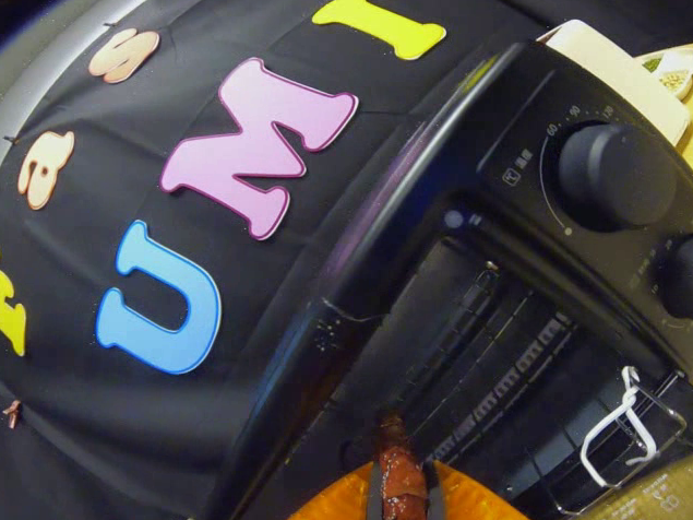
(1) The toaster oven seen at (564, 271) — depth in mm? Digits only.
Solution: 99
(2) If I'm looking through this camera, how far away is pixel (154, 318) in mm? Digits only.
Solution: 695
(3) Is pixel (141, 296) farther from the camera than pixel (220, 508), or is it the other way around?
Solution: pixel (141, 296)
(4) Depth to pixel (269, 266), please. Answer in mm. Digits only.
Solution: 681
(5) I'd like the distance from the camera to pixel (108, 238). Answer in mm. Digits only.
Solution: 684
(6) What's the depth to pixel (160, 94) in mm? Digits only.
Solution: 650
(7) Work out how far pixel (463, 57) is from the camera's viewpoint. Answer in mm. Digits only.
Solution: 622
